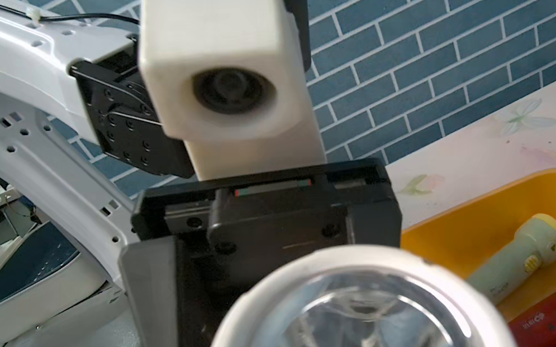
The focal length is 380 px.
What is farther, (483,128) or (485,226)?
(483,128)

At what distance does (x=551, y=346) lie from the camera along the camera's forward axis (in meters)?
0.251

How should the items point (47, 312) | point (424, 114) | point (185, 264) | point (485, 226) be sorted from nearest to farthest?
point (185, 264) < point (485, 226) < point (424, 114) < point (47, 312)

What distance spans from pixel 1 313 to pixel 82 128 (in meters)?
0.626

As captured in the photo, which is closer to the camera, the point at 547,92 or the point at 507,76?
the point at 547,92

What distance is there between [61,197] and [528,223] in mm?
454

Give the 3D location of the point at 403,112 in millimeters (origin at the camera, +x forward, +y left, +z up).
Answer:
(704, -246, 109)

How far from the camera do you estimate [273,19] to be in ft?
0.280

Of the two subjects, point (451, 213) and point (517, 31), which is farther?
point (517, 31)

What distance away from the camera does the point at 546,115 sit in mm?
561

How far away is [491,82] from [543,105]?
12.3 cm

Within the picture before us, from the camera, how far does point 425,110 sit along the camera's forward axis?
705 mm

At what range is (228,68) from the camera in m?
0.089

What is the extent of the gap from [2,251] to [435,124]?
114.5 centimetres

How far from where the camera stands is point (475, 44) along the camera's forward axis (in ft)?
2.172

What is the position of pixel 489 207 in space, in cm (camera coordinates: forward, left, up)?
(36.4, -22.4, -3.3)

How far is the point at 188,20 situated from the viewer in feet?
0.285

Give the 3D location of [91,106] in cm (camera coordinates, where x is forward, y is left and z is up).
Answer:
(28.7, 12.1, 4.1)

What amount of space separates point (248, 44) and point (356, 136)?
655 mm

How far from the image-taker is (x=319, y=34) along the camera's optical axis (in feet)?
2.141

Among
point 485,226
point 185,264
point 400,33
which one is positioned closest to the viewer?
point 185,264

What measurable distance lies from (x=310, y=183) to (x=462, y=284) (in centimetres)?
8.5

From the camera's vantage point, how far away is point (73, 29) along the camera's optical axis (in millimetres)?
283
